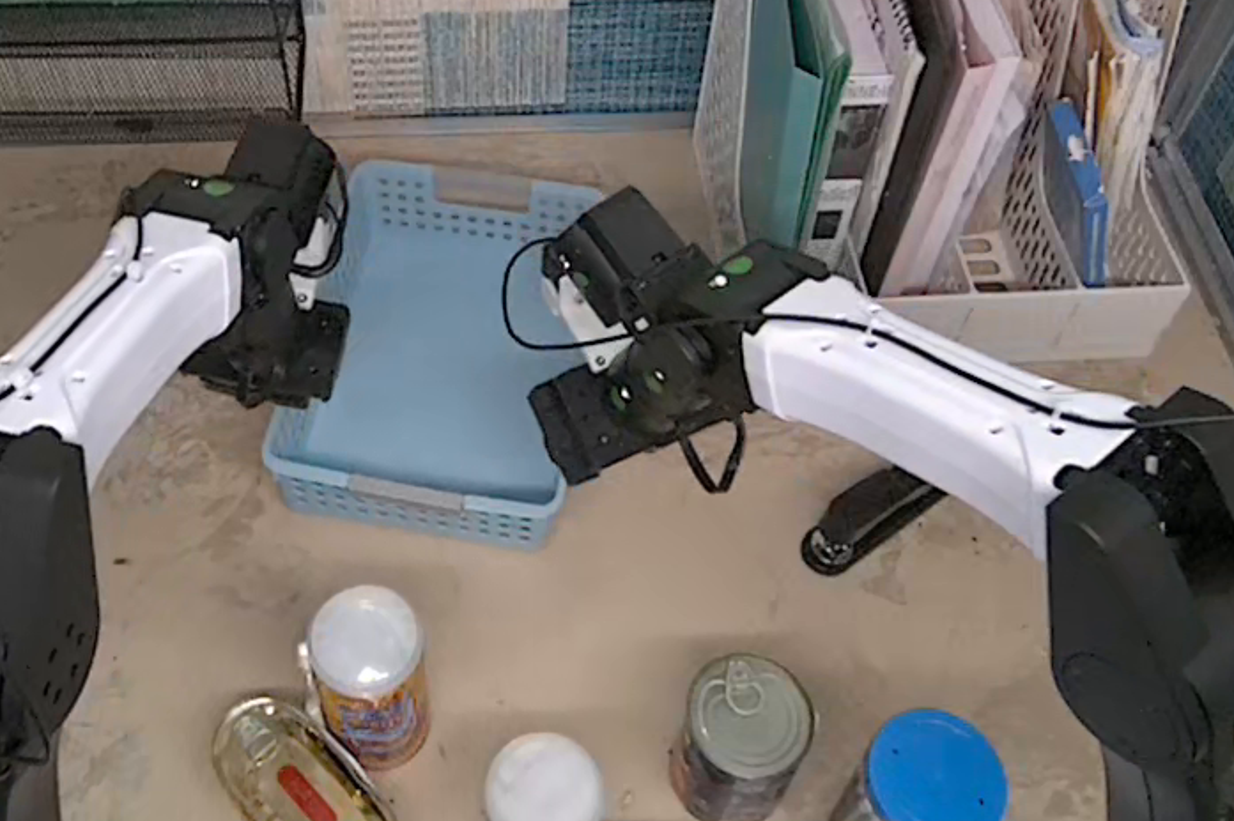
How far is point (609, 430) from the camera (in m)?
0.836
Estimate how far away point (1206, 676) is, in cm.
51.6
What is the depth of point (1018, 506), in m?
0.541
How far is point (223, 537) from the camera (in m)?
0.973
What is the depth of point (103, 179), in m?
1.193
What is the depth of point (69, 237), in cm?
115.7
